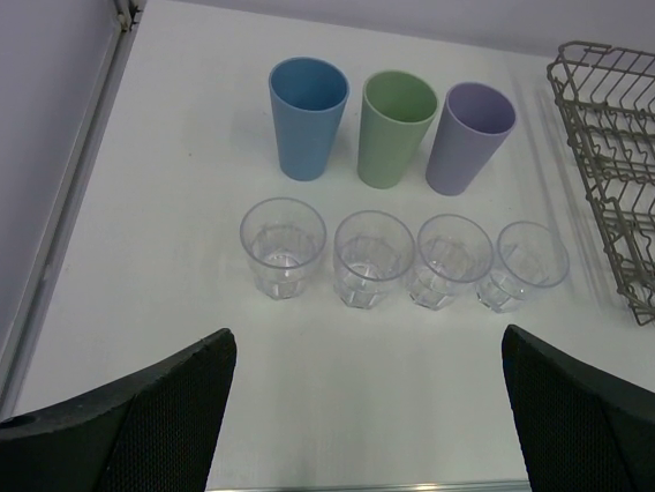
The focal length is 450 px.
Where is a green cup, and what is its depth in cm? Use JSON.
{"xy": [400, 103], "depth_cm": 55.2}
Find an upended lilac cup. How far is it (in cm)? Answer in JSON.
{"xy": [480, 118], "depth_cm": 57.1}
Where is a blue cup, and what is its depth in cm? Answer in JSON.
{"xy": [308, 87], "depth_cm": 53.1}
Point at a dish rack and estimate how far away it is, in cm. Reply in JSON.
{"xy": [646, 116], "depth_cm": 78.5}
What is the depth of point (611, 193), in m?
0.679
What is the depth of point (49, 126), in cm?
53.3
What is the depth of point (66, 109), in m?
0.567
